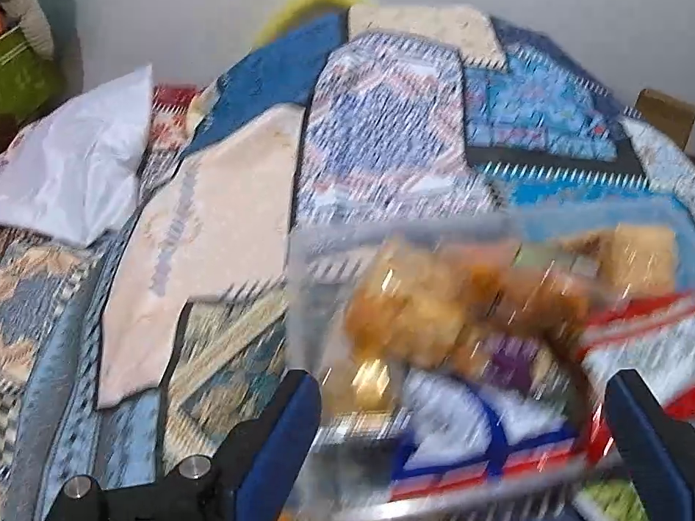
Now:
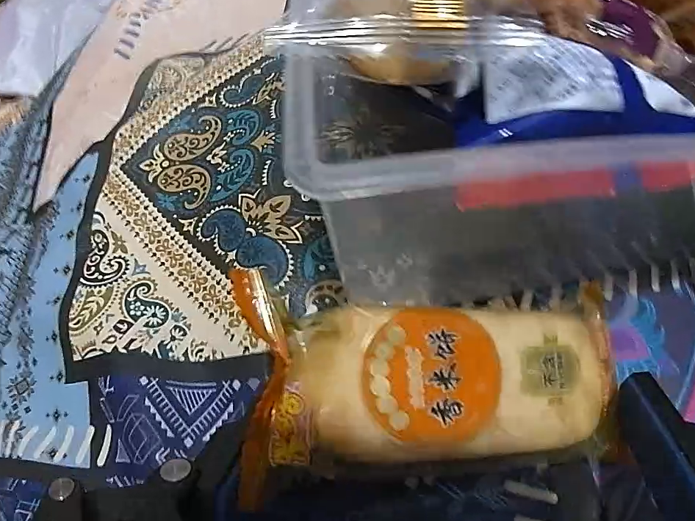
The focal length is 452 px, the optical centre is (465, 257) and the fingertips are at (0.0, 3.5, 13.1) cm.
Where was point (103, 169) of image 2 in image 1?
[164, 409]
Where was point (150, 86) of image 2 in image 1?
[188, 334]
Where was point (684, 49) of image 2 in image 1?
[558, 368]
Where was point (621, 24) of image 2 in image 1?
[506, 366]
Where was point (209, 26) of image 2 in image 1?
[226, 266]
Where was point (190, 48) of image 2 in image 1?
[214, 290]
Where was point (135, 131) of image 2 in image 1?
[184, 380]
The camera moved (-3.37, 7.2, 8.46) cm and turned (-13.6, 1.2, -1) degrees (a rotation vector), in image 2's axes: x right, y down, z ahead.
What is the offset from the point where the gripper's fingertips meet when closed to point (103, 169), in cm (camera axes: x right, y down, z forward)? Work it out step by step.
In image 1: (164, 409)
Lens distortion: too large to triangulate
Estimated depth ≈ 14.3 cm
Right of the camera ≈ -15.3 cm
Down from the camera ≈ -3.7 cm
Offset = (right, down, depth) − fingertips = (-15.3, -3.7, 14.3) − (0.0, 3.5, 13.1) = (-15.3, -7.2, 1.2) cm
Would closing now pinch that exact spot? no
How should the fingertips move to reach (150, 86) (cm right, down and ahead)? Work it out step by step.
In image 1: (188, 334)
Lens distortion: too large to triangulate
Estimated depth ≈ 17.3 cm
Right of the camera ≈ -15.7 cm
Down from the camera ≈ -8.5 cm
Offset = (right, down, depth) − fingertips = (-15.7, -8.5, 17.3) − (0.0, 3.5, 13.1) = (-15.7, -12.0, 4.2) cm
Would closing now pinch that exact spot? no
